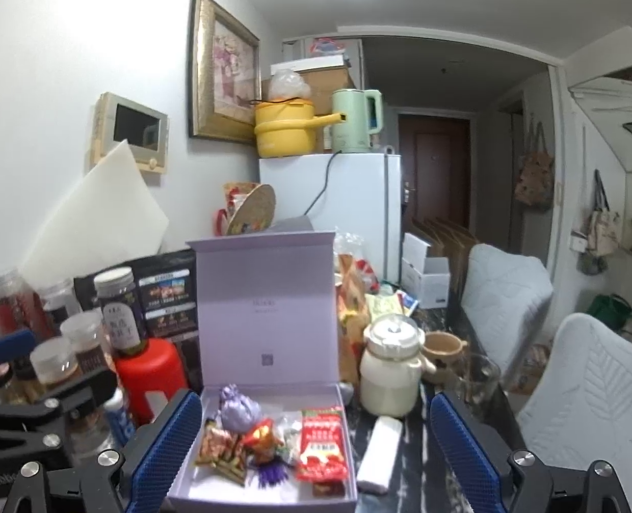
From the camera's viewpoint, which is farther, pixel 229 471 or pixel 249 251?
pixel 249 251

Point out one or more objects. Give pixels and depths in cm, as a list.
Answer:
- lilac box (267,508): 25.3 cm

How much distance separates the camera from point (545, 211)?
1.75 meters

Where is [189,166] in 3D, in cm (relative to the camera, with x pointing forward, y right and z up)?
(83.1, -35.8, 26.9)

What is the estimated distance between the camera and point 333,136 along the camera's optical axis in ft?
3.67

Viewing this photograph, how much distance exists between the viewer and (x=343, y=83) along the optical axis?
115.4cm

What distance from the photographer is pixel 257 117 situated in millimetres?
1088

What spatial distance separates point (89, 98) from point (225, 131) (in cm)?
51.6

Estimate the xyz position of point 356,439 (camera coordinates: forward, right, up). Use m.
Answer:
(0.412, 0.062, -0.274)

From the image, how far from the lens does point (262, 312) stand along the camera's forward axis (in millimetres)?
481

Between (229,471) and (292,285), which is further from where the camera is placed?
(292,285)

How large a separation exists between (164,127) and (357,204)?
0.69m

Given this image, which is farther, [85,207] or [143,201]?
[143,201]

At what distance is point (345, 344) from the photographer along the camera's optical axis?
1.599 ft

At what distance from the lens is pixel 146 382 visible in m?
0.35

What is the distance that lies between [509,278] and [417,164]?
3.33 meters

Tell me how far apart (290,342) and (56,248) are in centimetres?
43.2

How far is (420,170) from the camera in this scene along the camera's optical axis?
3.72 m
